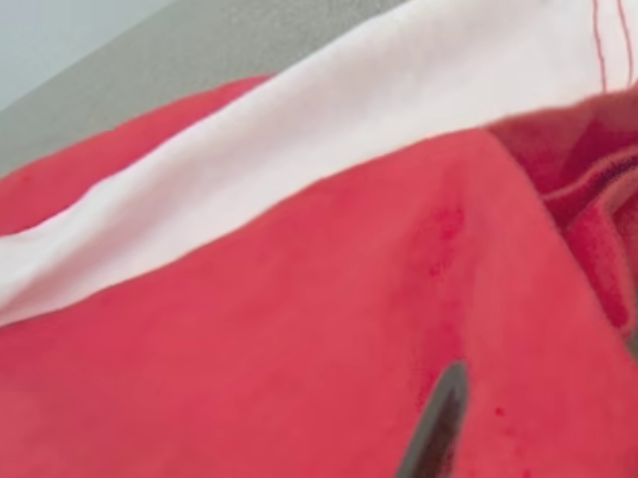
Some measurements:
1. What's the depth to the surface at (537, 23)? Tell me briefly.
Its depth is about 163 millimeters.
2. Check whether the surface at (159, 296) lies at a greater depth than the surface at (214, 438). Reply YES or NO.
YES
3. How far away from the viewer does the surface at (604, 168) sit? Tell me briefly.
The depth is 132 millimeters.
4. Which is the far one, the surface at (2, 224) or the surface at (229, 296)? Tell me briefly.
It's the surface at (2, 224).
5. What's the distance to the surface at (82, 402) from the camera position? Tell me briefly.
About 178 millimeters.
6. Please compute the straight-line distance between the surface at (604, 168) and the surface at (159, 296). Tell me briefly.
Somewhere around 102 millimeters.
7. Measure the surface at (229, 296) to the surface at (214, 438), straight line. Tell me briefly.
~34 millimeters
